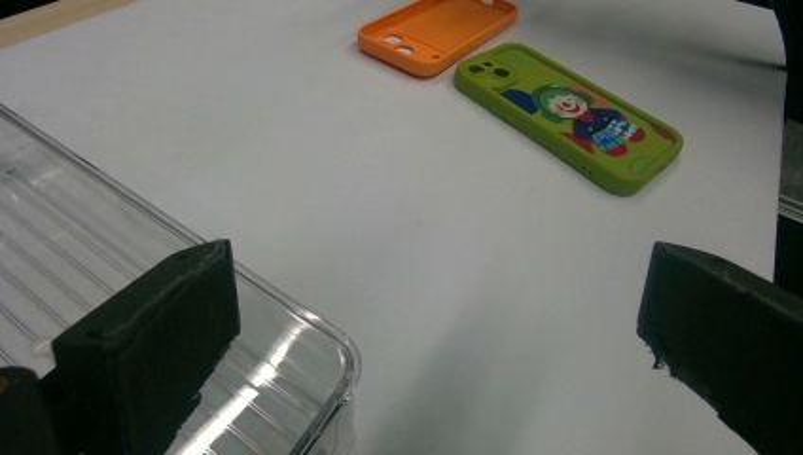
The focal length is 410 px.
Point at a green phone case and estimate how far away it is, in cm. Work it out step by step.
Location: (612, 141)
Endpoints: (466, 60), (660, 171)
Size in the image = √((660 - 466)² + (171 - 60)²) = 224 px
Real size ≈ 15.2 cm
Distance = focal length · real size / size in the image = 410 · 15.2 / 224 = 27.8 cm
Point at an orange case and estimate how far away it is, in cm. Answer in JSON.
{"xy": [419, 38], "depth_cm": 34.2}
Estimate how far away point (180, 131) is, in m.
0.25
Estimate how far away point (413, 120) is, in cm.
27.6
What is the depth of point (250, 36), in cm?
32.8
